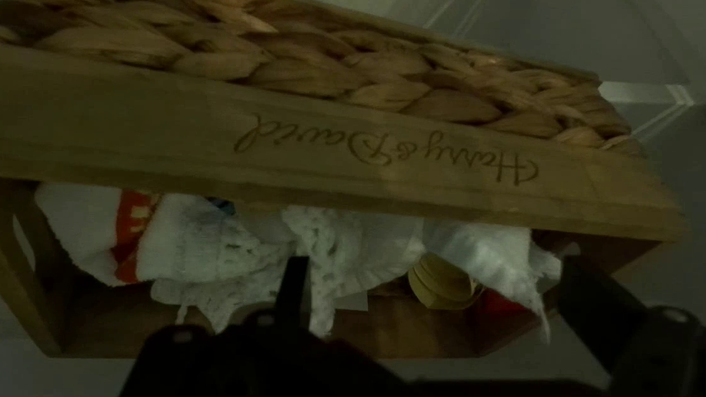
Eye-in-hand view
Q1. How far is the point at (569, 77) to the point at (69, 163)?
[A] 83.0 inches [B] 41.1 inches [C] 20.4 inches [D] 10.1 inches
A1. D

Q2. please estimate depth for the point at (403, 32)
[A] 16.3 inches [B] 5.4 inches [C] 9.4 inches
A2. C

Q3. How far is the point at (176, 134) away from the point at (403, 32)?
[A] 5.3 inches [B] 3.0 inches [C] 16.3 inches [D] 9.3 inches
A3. A

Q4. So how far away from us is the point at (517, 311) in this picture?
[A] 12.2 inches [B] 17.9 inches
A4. A

